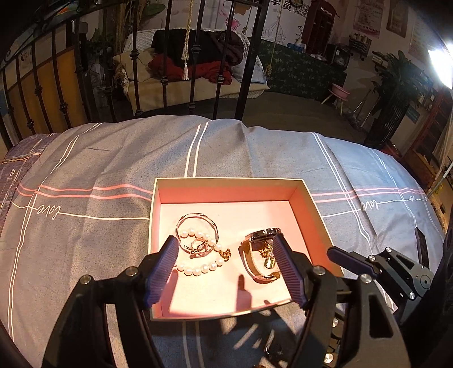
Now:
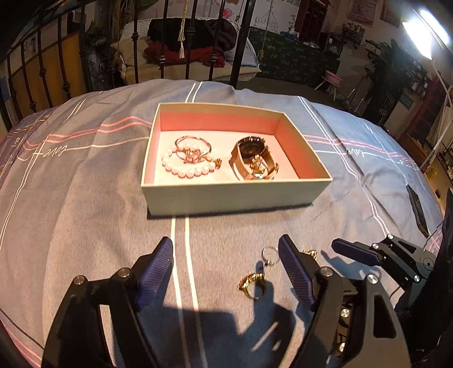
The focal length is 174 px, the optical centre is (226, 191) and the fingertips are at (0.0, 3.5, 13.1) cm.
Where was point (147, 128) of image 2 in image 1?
[146, 201]
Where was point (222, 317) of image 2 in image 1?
out of view
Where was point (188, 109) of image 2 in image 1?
[192, 183]
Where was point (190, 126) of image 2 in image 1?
[194, 199]
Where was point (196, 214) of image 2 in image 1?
[207, 321]
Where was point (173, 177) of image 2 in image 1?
[178, 274]
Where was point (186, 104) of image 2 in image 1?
[189, 178]
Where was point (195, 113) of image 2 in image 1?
[200, 186]
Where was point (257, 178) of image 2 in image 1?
[268, 279]
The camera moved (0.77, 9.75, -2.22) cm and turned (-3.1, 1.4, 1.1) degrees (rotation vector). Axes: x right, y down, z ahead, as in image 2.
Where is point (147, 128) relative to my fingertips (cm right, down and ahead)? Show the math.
In image 1: (146, 201)
Lens distortion: too large to triangulate
Estimated depth ≈ 22.6 cm
Right of the camera ≈ -11.5 cm
Down from the camera ≈ -9.4 cm
From the fingertips = (right, down, depth) − fingertips = (-11.5, -9.4, 22.6) − (0.0, 3.5, 13.1) = (-11.5, -12.9, 9.5) cm
Between the fingers? no
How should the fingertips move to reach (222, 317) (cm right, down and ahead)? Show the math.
In image 1: out of view, so can't triangulate
Estimated depth ≈ 11.3 cm
Right of the camera ≈ -0.3 cm
Down from the camera ≈ 10.1 cm
From the fingertips = (right, down, depth) − fingertips = (-0.3, 10.1, 11.3) − (0.0, 3.5, 13.1) = (-0.3, 6.6, -1.8) cm
Between the fingers? no
